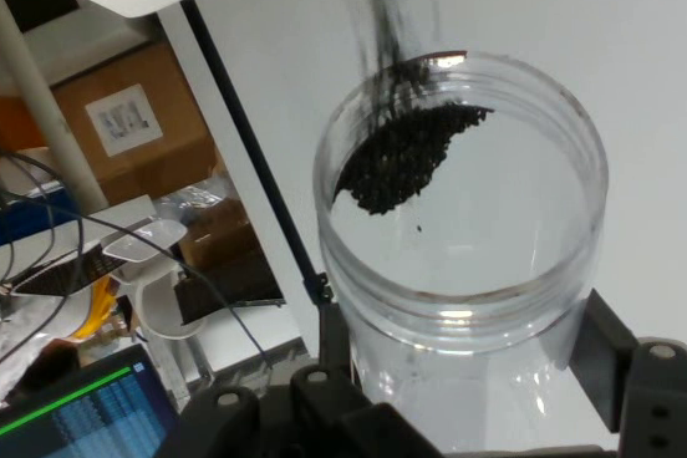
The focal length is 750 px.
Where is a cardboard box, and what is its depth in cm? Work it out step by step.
Location: (133, 116)
Edge pixels: (108, 62), (168, 192)
Size in pixels = sqrt((168 - 108)^2 + (192 - 62)^2) = 143 px
Actual size ≈ 24.0 cm
Depth = focal length * actual size / size in pixels = 750 * 24.0 / 143 = 125.9 cm
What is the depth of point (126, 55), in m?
1.281
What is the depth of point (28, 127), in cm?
122.4
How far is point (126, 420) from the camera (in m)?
1.014
